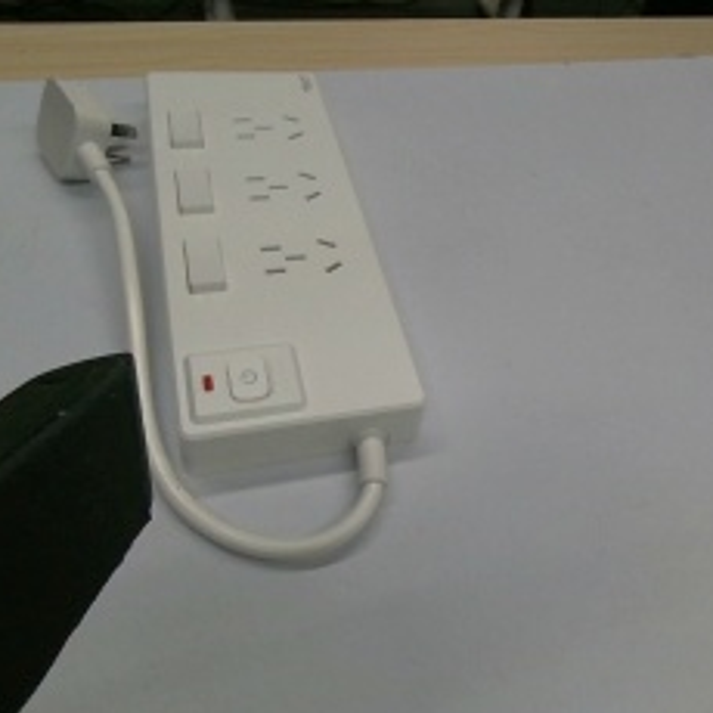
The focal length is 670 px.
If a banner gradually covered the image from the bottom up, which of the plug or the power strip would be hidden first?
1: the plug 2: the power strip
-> 2
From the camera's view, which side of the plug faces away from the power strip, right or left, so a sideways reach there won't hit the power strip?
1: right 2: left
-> 2
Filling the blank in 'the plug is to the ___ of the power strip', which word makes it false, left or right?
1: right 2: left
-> 1
